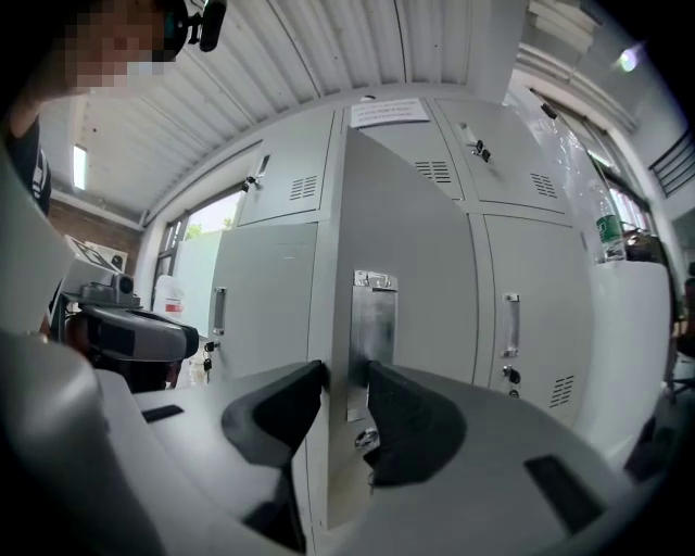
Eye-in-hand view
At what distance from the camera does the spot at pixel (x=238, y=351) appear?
About 11.7 in from the camera.
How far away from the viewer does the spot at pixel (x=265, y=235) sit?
13.1 in, roughly.
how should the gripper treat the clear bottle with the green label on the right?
Grip it gently around the body so the thin plastic doesn't crush.
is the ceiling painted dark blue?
No, it's a light white or grey colour.
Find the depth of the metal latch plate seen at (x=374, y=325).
About 4.5 in.
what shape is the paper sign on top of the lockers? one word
Rectangular
